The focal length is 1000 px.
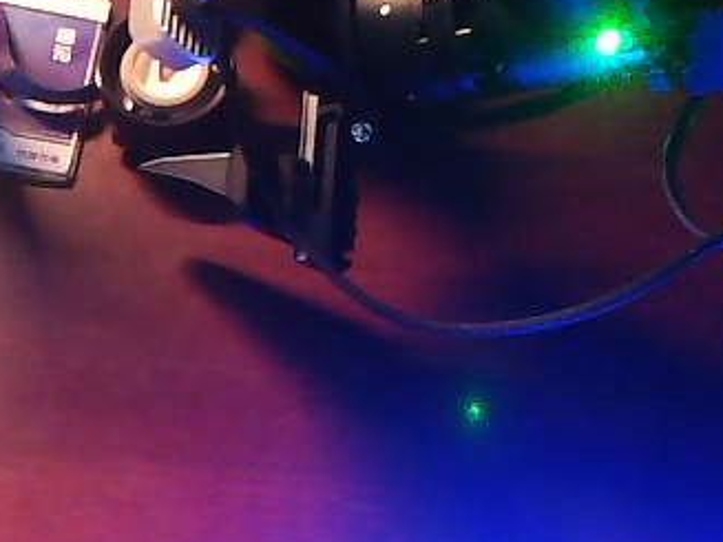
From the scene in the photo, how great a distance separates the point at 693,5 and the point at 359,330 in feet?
0.690

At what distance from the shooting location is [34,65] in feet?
1.517

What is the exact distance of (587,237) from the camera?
0.485 m

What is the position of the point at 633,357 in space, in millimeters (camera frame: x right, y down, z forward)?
(119, 38, 465)

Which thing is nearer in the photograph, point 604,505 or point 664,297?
point 604,505

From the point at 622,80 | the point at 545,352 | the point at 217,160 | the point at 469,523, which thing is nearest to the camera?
the point at 622,80

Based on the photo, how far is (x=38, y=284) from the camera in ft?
1.402

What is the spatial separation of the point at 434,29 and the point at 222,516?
209 mm

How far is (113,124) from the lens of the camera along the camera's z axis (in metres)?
0.426

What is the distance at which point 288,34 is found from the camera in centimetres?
33.4

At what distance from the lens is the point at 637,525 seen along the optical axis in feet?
1.430

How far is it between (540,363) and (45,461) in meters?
0.216

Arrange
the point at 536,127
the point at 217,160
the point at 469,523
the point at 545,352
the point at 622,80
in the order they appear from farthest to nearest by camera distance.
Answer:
the point at 536,127 > the point at 545,352 > the point at 469,523 > the point at 217,160 > the point at 622,80

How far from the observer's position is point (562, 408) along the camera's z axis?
45.0 cm

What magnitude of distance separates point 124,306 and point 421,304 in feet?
0.433

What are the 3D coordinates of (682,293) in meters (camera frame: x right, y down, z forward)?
(0.145, 0.009, 0.482)

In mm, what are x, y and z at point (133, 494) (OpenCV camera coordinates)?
(-91, 90, 402)

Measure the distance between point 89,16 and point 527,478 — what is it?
11.67 inches

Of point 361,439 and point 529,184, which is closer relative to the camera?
point 361,439

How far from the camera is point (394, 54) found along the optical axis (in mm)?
335

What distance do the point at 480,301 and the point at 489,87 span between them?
5.99 inches

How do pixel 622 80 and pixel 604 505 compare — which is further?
pixel 604 505

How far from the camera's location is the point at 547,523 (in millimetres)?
429
